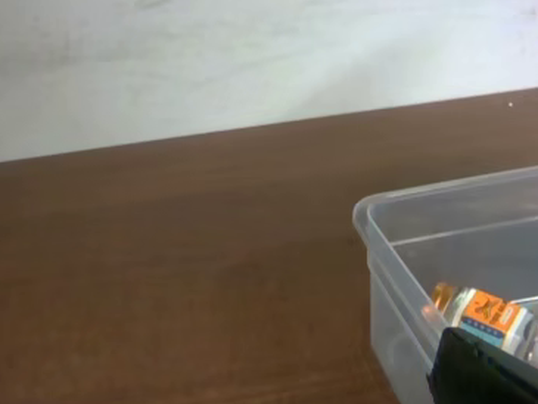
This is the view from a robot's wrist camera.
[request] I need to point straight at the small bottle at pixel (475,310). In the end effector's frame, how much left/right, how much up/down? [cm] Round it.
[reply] Right by 15 cm / down by 10 cm.
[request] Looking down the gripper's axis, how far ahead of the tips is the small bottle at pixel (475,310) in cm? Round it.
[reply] About 13 cm.
